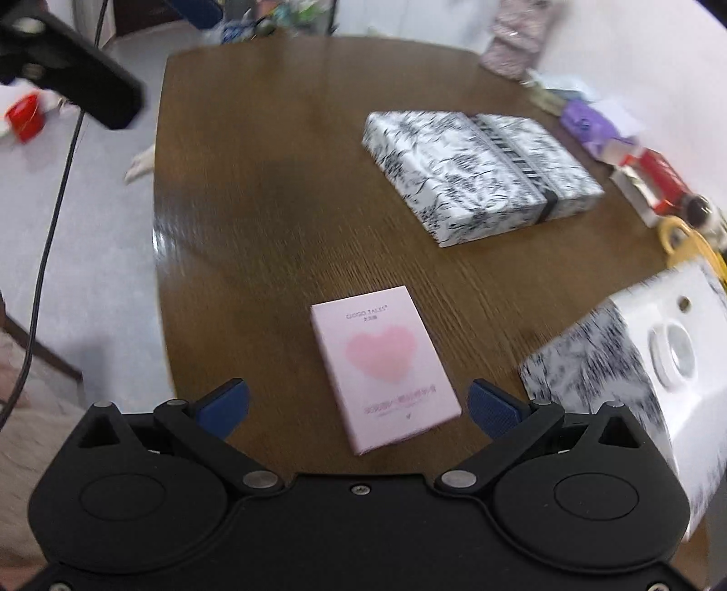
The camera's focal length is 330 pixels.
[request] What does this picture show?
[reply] A black gripper with blue-tipped fingers is positioned over a brown wooden table holding a small pink box with a heart on it, patterned black-and-white boxes and assorted items along the far edge.
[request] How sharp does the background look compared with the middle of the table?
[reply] The background looks blurrier than the middle of the table.
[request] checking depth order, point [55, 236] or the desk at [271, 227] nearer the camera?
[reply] The desk at [271, 227]
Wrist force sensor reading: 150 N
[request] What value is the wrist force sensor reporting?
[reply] The wrist force sensor is reporting 150 N.
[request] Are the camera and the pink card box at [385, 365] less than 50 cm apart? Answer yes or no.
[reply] Yes
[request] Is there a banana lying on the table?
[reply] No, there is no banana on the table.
